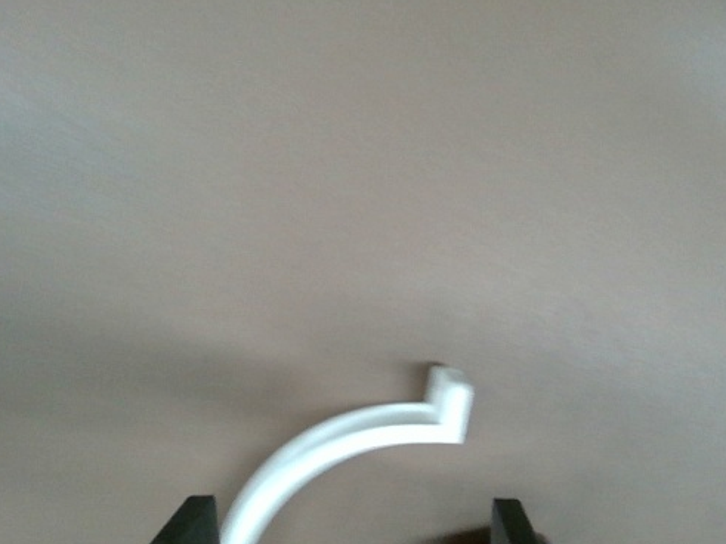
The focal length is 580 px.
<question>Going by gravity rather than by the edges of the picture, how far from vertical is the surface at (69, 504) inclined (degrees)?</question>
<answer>90</answer>
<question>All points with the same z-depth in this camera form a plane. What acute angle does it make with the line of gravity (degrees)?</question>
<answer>83</answer>
